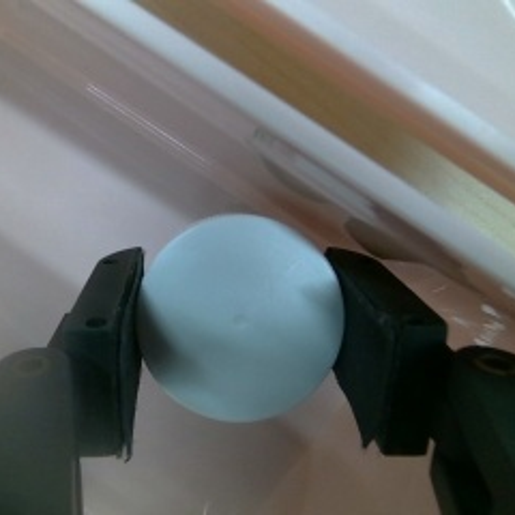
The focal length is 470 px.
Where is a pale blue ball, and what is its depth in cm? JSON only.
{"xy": [239, 314], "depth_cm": 8.7}
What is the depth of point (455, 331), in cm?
17.6
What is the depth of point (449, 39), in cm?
16.3
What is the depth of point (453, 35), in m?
0.163
